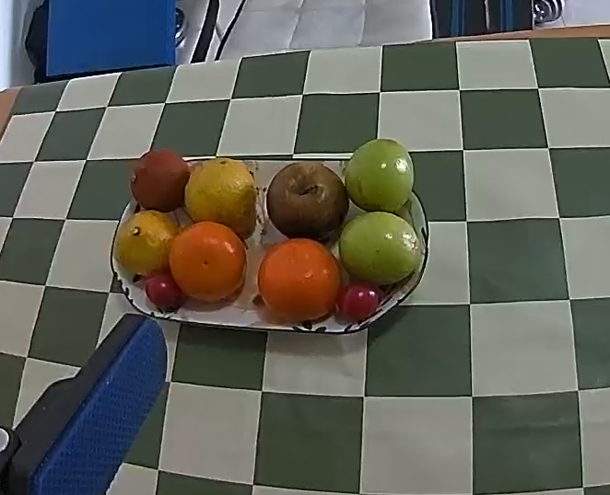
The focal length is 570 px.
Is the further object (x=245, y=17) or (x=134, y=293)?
(x=245, y=17)

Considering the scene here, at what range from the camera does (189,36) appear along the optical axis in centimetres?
112.7

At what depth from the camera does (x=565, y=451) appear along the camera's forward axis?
14.23 inches

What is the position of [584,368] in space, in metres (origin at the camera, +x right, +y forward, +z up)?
(0.205, 0.385, -0.098)

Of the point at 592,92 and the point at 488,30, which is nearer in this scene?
the point at 592,92

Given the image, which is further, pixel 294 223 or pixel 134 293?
pixel 134 293

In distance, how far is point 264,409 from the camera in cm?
42.8

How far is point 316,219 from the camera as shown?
0.434 metres

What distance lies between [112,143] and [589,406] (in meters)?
0.525

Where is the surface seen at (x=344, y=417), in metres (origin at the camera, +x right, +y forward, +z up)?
(0.026, 0.412, -0.128)

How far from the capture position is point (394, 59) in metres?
0.566

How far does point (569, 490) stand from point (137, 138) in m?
0.525

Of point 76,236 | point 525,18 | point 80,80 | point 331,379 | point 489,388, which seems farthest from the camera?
point 525,18

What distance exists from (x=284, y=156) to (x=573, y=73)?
0.306 m

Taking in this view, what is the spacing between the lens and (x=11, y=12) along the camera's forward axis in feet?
3.528

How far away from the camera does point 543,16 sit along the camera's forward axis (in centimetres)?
142.4

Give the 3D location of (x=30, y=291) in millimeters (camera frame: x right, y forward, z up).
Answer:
(-277, 526, -52)

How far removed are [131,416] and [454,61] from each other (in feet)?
1.745

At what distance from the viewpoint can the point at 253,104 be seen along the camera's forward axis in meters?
0.576

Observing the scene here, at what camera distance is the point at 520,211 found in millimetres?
457

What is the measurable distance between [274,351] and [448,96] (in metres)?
0.295

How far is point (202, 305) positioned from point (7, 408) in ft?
0.746

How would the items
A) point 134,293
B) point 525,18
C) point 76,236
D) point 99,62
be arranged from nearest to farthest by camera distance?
point 134,293, point 76,236, point 99,62, point 525,18
